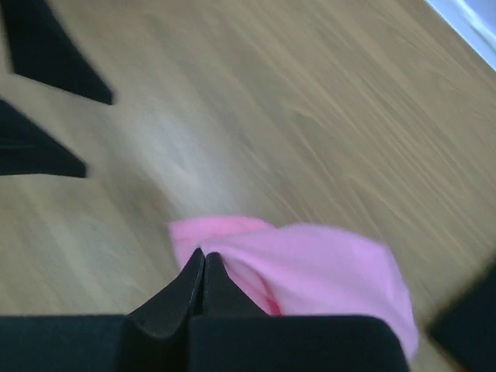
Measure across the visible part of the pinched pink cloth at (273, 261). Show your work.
Physical size ≈ 28.0 cm
Edge pixels: (170, 228), (411, 306)
Size in pixels = sqrt((411 - 170)^2 + (306 - 228)^2) = 253 px
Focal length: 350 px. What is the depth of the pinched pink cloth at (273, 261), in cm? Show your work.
Depth = focal length * physical size / size in pixels = 350 * 28.0 / 253 = 38.7 cm
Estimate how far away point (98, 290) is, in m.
0.392
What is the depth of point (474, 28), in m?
0.441
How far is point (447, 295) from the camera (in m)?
0.376
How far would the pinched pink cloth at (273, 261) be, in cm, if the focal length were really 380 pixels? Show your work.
Depth = focal length * physical size / size in pixels = 380 * 28.0 / 253 = 42.1 cm
